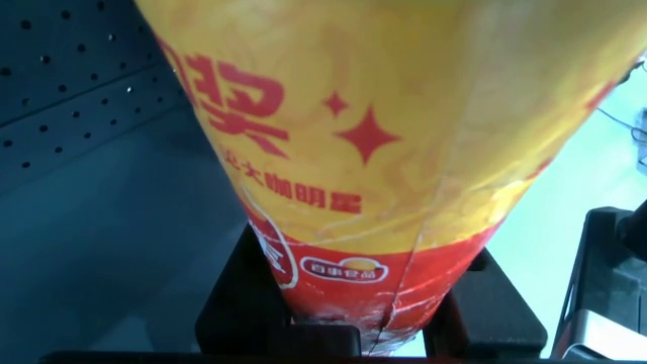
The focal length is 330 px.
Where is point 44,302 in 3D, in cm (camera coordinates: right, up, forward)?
(-17.0, -6.9, 20.0)

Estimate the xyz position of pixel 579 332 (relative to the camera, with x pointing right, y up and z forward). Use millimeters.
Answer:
(272, -154, 356)

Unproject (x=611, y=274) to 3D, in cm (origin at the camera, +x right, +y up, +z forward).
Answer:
(35.1, -10.5, 40.9)

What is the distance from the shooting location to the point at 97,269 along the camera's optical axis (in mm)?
219

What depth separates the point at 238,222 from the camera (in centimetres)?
27.6

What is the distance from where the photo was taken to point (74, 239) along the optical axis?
226 millimetres

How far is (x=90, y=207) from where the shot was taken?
9.62 inches

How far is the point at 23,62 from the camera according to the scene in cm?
22.5

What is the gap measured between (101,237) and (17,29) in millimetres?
146

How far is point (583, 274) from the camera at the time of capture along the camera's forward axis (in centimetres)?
41.1

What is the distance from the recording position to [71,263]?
216mm

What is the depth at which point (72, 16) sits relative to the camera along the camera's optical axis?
0.768 feet

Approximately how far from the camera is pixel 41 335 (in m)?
0.191
